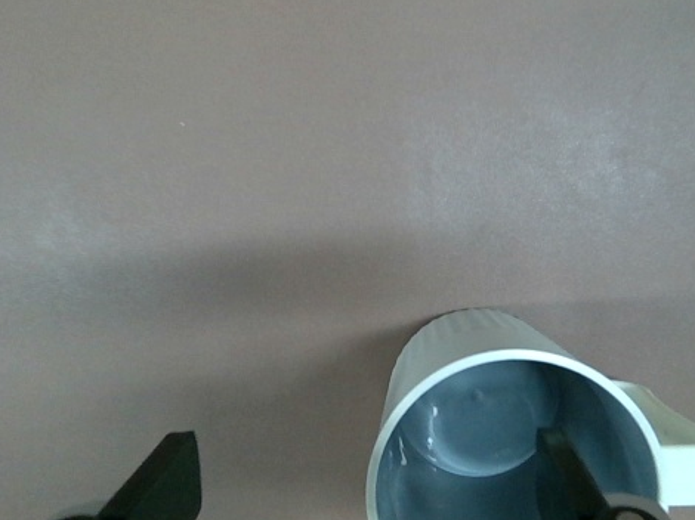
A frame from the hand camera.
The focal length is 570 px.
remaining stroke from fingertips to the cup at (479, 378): 7 cm.
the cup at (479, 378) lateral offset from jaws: Right 4 cm.
